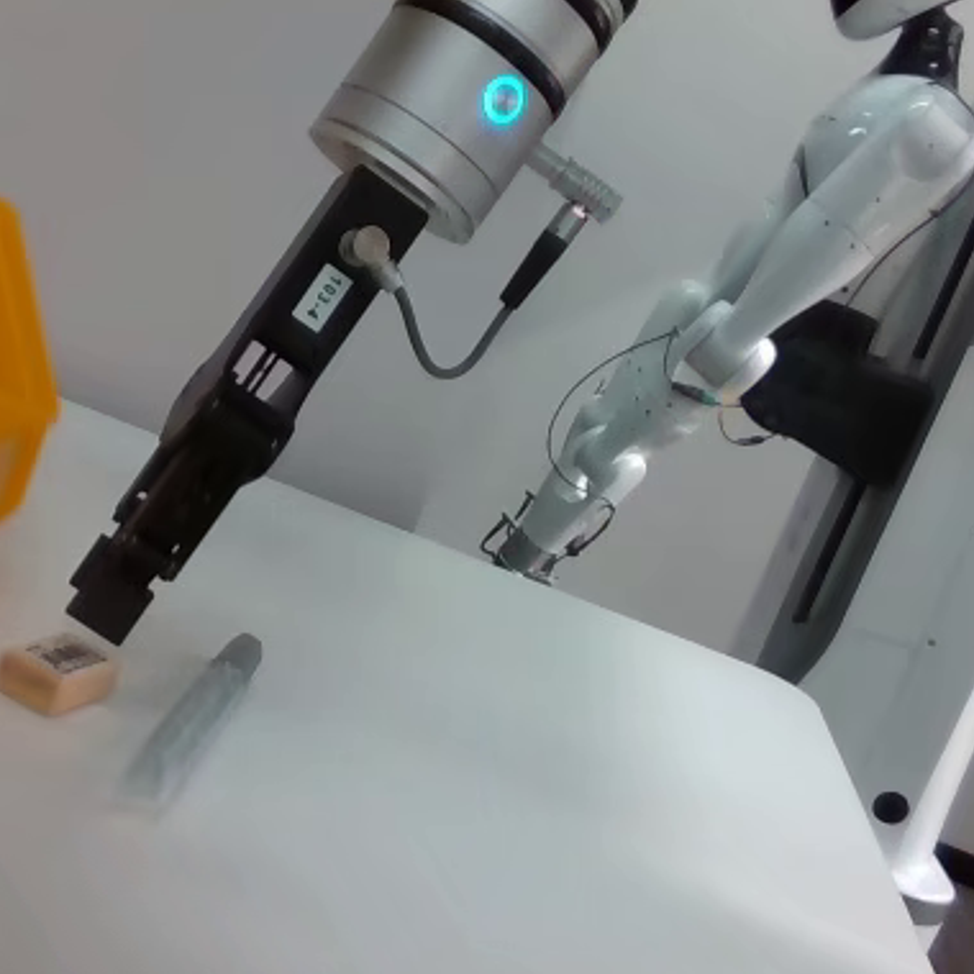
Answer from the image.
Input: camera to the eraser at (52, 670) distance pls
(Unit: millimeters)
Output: ~444 millimeters
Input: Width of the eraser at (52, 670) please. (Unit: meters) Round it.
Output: ~0.03 meters
